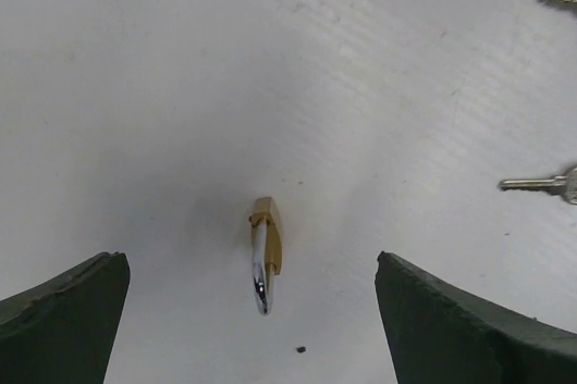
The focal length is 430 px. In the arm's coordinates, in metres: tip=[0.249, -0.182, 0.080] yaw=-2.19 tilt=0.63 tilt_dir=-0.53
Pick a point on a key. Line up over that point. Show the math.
Key: at (576, 186)
Where the gripper would land: (250, 254)
Error right in the image ≈ 0.145 m
Error up in the image ≈ 0.017 m
Image right, in the arm's axes = (cos(yaw), sin(yaw)) = (cos(-2.19), sin(-2.19)) = (-0.580, -0.814)
Image up, in the arm's axes = (-sin(yaw), cos(yaw)) = (0.814, -0.580)
Move = error right * image right + error up * image up = 0.145 * (-0.580, -0.814) + 0.017 * (0.814, -0.580) = (-0.070, -0.128) m
New position = tip + move = (0.249, -0.182) + (-0.070, -0.128) = (0.179, -0.310) m
Length of the move = sqrt((-0.070)^2 + (-0.128)^2) = 0.146 m
Lined up to begin with (within 0.02 m)? 0.146 >= 0.02, so no
